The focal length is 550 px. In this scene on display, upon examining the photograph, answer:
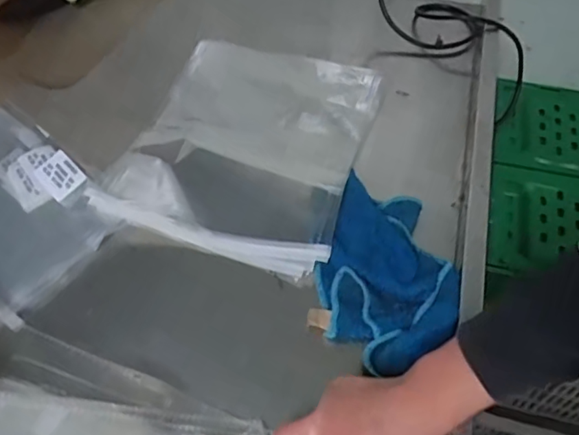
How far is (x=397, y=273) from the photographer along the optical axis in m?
0.529

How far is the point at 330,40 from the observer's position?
2.718ft

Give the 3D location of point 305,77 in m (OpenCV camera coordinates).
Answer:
(0.022, -0.190, 0.747)

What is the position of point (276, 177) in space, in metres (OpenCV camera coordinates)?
(-0.015, -0.045, 0.614)

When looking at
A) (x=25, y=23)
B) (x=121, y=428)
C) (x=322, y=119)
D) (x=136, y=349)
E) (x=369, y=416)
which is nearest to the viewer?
(x=369, y=416)

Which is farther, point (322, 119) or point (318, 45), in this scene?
point (318, 45)

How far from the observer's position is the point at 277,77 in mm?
743

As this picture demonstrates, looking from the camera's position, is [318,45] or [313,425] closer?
[313,425]

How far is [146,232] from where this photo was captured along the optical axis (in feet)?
1.881

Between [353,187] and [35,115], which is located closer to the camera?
[353,187]

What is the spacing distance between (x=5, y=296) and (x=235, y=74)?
39.0 cm

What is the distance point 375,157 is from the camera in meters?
0.662

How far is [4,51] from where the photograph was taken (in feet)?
2.531

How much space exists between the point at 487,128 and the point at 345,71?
21.7cm

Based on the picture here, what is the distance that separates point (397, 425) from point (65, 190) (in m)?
0.420

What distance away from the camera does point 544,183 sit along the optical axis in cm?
81.6

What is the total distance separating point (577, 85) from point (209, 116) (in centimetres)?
68.3

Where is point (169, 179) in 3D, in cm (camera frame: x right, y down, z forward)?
(-13.5, -4.3, 61.4)

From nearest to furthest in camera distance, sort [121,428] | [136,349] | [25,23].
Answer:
[121,428]
[136,349]
[25,23]

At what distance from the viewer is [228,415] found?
1.545 feet

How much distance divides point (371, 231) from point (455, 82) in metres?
0.349

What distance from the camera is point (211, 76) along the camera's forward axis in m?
0.730

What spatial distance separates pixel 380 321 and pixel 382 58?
0.447 m
